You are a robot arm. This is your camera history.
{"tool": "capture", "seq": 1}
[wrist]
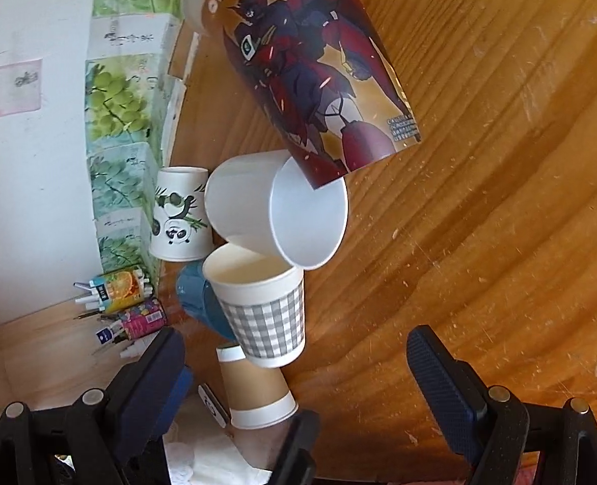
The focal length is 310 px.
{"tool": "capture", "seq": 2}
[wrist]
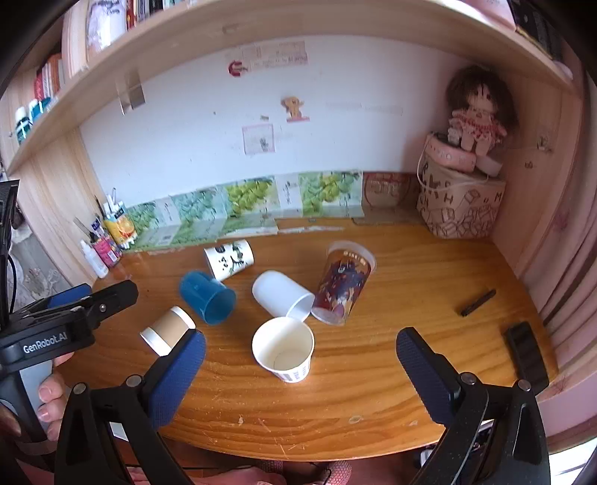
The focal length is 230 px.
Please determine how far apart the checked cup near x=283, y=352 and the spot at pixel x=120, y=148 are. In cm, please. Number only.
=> 65.8
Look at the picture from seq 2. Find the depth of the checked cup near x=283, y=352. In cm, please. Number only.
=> 30.3
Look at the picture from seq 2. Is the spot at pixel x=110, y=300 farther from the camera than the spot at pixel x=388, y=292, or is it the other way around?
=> spot at pixel x=388, y=292
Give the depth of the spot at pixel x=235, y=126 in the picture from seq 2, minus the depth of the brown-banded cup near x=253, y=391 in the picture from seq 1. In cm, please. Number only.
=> 15.9
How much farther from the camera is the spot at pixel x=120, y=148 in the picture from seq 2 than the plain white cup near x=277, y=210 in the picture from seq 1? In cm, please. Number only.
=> 26.9
